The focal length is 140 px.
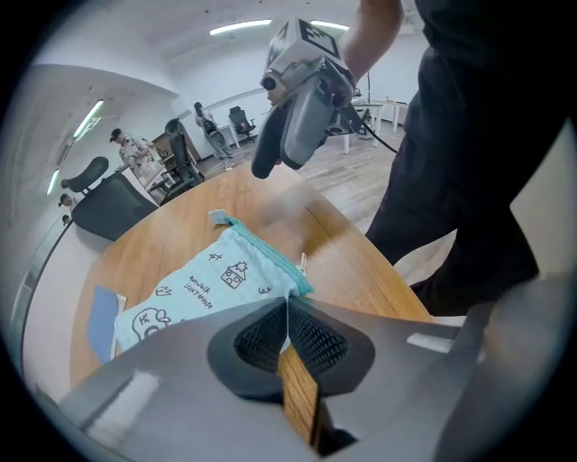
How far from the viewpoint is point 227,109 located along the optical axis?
277.9 centimetres

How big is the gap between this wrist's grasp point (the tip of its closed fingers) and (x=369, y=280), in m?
0.07

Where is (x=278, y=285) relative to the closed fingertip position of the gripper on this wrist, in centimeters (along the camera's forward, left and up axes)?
(1.8, 1.8, -0.1)

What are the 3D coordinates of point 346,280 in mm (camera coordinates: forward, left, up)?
(122, -57, -48)

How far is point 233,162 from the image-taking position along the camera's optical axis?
2667 millimetres

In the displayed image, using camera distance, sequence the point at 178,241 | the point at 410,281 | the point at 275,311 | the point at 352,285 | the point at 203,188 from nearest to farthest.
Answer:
1. the point at 275,311
2. the point at 352,285
3. the point at 178,241
4. the point at 203,188
5. the point at 410,281

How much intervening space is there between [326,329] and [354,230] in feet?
0.41

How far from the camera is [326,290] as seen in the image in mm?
120

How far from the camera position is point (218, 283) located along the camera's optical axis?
128 mm

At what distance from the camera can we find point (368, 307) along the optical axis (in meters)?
0.10

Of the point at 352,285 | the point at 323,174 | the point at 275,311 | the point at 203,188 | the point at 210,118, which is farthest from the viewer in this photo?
the point at 210,118

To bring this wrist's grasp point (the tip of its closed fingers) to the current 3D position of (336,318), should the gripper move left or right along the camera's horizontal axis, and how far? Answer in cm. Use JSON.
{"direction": "right", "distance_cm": 2.0}

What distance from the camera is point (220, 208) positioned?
239mm

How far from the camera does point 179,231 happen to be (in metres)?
0.22

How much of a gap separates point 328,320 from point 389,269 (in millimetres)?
96

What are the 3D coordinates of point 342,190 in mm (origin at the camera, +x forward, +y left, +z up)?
(1416, -594, 441)

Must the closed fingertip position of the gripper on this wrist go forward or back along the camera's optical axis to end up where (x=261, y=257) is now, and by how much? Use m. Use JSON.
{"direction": "forward", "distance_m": 0.028}

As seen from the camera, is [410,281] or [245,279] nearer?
[245,279]

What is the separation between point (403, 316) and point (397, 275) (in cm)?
4.0

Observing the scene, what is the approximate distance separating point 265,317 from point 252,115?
466.0 cm

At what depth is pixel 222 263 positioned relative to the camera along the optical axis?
0.468ft

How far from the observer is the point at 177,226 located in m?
0.23

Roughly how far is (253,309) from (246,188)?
24.2 centimetres

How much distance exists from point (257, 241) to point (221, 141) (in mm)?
3994

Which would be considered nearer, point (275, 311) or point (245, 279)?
point (275, 311)

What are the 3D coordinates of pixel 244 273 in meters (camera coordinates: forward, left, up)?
(0.132, 0.045, -0.044)

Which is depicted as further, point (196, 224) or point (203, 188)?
point (203, 188)
